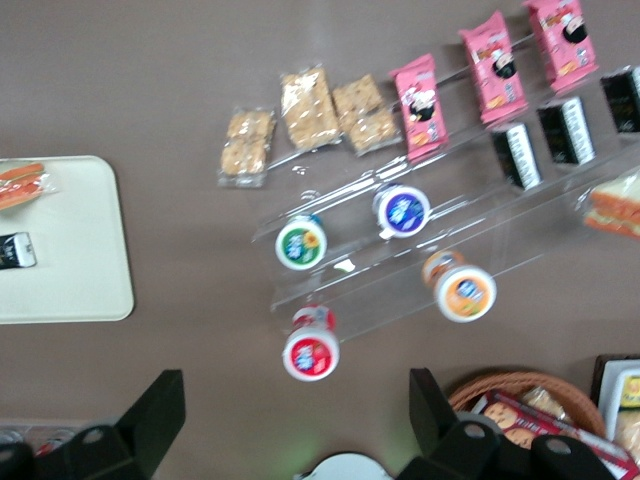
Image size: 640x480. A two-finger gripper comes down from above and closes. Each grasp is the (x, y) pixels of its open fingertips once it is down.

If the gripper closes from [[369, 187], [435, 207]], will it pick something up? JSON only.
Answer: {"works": true}

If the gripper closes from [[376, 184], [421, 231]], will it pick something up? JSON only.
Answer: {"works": true}

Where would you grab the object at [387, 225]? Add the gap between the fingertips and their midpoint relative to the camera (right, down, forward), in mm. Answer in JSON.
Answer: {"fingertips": [[379, 233], [420, 181]], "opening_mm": 77, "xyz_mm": [88, -38, 452]}

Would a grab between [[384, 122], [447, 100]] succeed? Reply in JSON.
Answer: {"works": true}

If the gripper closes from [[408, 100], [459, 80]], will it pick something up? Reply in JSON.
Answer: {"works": false, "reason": "finger_hits_object"}

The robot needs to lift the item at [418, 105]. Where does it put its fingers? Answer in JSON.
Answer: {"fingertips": [[387, 98], [446, 125]]}

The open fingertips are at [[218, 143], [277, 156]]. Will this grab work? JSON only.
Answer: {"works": true}

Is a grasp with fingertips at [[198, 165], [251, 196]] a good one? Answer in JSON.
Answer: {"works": false, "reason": "slips"}

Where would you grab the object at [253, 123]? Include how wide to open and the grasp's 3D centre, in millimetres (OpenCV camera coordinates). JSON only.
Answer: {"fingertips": [[219, 143], [276, 152]], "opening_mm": 83, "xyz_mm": [-111, -134, 557]}

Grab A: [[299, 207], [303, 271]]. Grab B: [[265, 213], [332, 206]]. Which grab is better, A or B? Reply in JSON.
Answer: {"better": "A", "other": "slips"}

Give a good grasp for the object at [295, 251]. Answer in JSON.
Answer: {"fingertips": [[272, 230], [333, 249]]}

